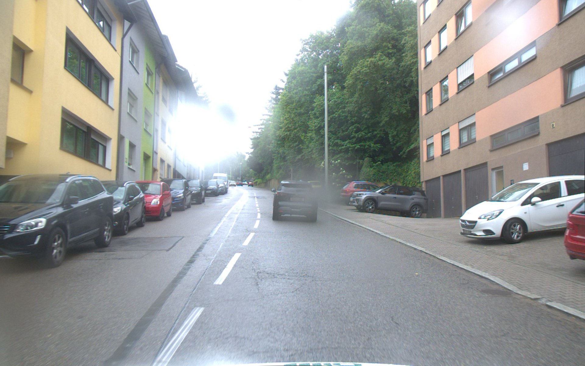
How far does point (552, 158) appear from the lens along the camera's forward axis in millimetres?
17193

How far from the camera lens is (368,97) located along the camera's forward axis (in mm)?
36954

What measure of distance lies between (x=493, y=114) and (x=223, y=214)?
12.6m

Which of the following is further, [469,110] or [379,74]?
[379,74]

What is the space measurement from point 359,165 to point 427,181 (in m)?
11.9

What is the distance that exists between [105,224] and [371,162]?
1128 inches

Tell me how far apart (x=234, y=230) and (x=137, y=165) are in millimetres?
15123

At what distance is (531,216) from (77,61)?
703 inches

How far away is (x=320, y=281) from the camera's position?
307 inches

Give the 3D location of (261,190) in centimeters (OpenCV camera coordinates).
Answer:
(-139, 38, 1916)

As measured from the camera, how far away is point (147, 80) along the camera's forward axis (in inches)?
1252

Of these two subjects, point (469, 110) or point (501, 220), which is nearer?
point (501, 220)

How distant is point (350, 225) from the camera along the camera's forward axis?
61.4 feet

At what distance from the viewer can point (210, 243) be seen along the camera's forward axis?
12340 millimetres

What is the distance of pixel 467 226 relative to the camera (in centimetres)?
1371

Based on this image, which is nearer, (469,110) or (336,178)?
(469,110)

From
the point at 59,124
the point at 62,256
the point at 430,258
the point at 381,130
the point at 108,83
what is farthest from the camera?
the point at 381,130

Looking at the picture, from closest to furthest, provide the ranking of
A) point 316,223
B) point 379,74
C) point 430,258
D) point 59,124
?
point 430,258, point 59,124, point 316,223, point 379,74

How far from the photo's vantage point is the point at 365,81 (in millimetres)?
37132

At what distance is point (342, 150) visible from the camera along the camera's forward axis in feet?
129

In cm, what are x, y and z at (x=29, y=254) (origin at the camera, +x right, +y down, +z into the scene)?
(-439, 115, 806)

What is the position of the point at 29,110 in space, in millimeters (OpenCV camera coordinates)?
(-8406, -2069, 15452)

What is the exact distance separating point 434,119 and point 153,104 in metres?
18.1
